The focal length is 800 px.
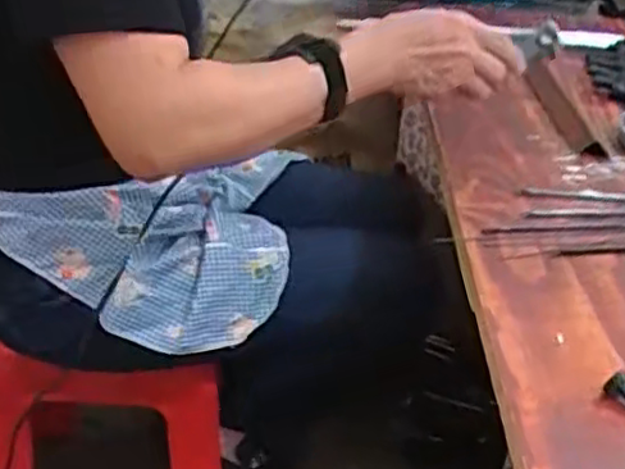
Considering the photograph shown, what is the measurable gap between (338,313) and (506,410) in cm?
43.4

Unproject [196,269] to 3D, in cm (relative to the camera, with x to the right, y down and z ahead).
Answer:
(-12.2, 3.9, 83.9)

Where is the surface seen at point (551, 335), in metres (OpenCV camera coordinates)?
(0.162, 0.070, 0.550)

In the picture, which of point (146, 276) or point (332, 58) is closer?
point (332, 58)

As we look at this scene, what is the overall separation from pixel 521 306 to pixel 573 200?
0.619 feet

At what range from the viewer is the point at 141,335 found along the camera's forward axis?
2.678 feet

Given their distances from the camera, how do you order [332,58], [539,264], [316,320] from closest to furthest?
[539,264] → [332,58] → [316,320]

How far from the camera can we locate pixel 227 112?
67.3 cm

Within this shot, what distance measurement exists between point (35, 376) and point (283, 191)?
38.6 centimetres

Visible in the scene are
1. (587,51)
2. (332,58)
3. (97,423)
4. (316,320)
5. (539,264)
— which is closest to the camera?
(539,264)

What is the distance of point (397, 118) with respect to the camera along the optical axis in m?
1.307

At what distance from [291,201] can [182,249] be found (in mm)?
246

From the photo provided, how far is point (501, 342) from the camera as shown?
0.538 m

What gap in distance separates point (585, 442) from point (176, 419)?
593mm

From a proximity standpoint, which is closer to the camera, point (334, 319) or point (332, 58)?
point (332, 58)

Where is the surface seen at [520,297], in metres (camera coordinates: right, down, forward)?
(0.148, 0.047, 0.582)

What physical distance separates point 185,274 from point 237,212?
157 millimetres

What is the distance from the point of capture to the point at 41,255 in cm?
80.3

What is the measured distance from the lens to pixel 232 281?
845mm

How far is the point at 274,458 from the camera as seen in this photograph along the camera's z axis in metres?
1.142

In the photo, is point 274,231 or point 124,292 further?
point 274,231

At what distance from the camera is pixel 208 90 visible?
2.185 feet

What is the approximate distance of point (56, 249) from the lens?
2.634 ft
